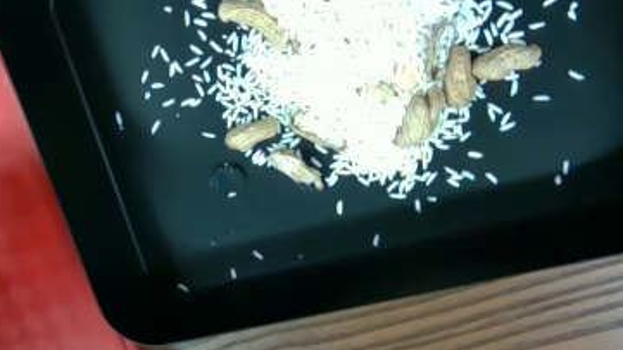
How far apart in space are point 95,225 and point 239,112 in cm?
8.6

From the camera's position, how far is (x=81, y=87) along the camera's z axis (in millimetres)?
262

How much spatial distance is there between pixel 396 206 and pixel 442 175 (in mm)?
24

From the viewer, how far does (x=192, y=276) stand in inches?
11.03

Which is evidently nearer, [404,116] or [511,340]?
[404,116]

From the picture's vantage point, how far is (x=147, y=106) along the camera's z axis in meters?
0.26

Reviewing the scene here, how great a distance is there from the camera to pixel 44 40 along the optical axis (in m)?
0.25

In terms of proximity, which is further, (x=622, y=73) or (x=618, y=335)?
(x=618, y=335)

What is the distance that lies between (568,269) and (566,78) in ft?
0.28

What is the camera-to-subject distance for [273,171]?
26.6cm

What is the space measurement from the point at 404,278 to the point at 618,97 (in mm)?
114

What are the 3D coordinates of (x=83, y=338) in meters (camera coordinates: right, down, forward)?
(-0.126, 0.091, 0.290)

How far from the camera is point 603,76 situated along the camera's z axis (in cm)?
25.1

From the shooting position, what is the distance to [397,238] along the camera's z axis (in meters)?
0.27

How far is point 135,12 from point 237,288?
0.459 ft

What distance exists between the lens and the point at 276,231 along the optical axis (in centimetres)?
27.3

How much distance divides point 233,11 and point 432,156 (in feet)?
0.36

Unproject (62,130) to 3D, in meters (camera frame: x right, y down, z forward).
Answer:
(-0.115, -0.021, 0.248)

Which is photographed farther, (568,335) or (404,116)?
(568,335)

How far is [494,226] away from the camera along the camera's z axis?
265mm

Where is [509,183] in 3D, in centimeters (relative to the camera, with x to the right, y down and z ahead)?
(8.6, 0.5, 26.2)
